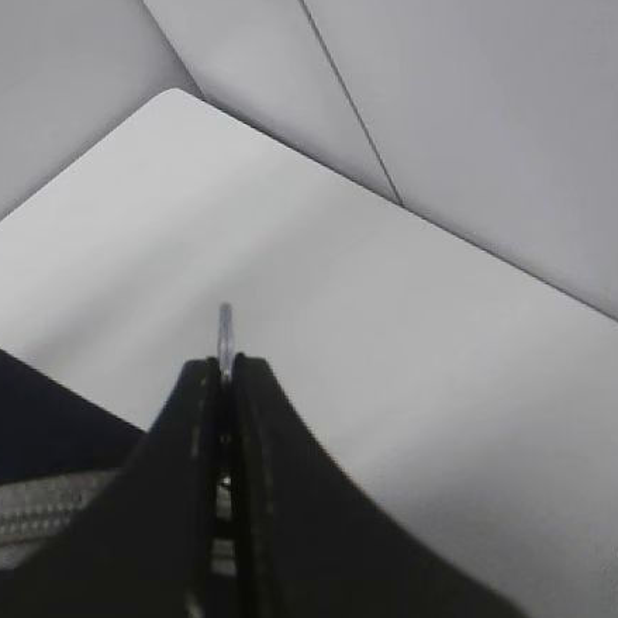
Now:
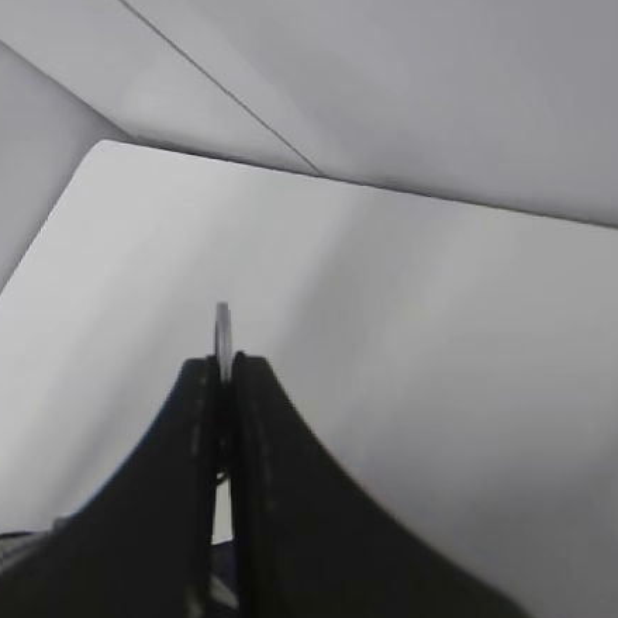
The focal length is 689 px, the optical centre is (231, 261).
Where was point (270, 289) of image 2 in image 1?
[313, 291]
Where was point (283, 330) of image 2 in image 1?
[316, 334]
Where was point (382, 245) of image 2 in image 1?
[440, 289]
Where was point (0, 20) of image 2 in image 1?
out of view
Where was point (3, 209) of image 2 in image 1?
[57, 118]
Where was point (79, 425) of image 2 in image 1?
[78, 352]
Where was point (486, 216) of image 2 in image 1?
[556, 298]
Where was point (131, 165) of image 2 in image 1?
[199, 122]
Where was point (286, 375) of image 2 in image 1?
[307, 377]
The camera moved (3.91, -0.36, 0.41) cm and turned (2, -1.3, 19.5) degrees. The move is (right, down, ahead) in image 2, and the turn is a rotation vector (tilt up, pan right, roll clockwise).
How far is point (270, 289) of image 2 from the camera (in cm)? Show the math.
Match in image 1: (313, 291)
Lens distortion: small
Corrected for the turn = (313, 291) rotated by (-2, 1.3, -19.5) degrees = (338, 283)
Shift in x = 338 - 270 = 68 px
Pixels from centre = 338 - 231 = 107 px
Depth = (focal length * move right - pixels from centre * move ahead) / shift = (689 * 3.91 - 107 * 0.41) / 68 = (2693.99 - 43.87) / 68 = 2650.12 / 68 = 39.0 cm
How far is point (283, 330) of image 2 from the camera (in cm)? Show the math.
Match in image 1: (316, 334)
Lens distortion: small
Corrected for the turn = (316, 334) rotated by (-2, 1.3, -19.5) degrees = (356, 323)
Shift in x = 356 - 283 = 73 px
Pixels from centre = 356 - 231 = 125 px
Depth = (focal length * move right - pixels from centre * move ahead) / shift = (689 * 3.91 - 125 * 0.41) / 73 = (2693.99 - 51.25) / 73 = 2642.74 / 73 = 36.2 cm
